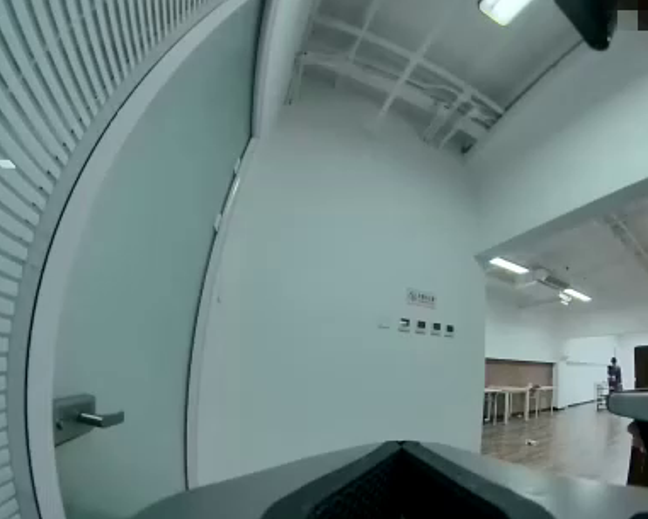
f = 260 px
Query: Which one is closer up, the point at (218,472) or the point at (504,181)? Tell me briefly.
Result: The point at (218,472) is the nearer one.
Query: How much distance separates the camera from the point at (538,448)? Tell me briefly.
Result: About 1.95 m from the camera.
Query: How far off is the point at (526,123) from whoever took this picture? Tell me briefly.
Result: Estimated at 1.84 m.
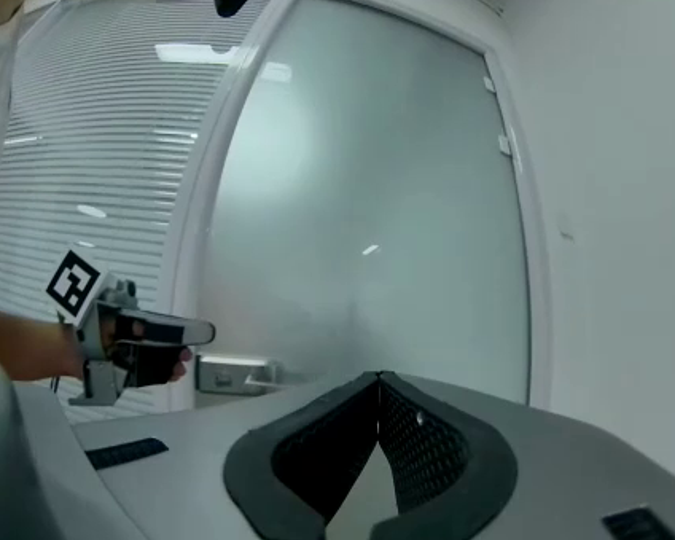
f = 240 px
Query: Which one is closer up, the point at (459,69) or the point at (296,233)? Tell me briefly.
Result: The point at (296,233) is the nearer one.
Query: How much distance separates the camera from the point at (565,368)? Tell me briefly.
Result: About 0.58 m from the camera.
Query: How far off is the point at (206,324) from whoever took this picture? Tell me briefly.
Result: Estimated at 0.27 m.
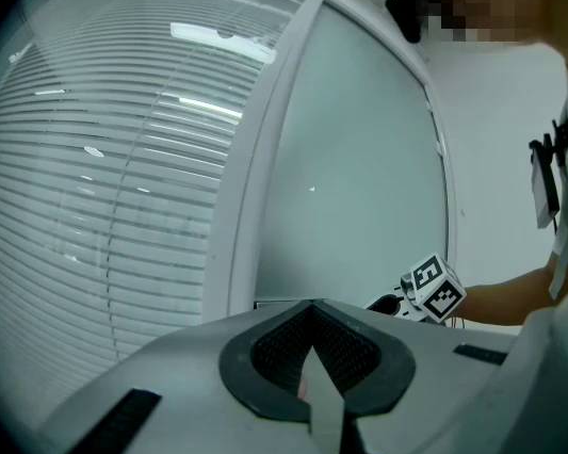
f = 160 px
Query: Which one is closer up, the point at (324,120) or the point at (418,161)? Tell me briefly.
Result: The point at (324,120) is the nearer one.
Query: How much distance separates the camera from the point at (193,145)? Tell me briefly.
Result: About 0.21 m from the camera.
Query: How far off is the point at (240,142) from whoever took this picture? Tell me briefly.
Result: Estimated at 0.22 m.
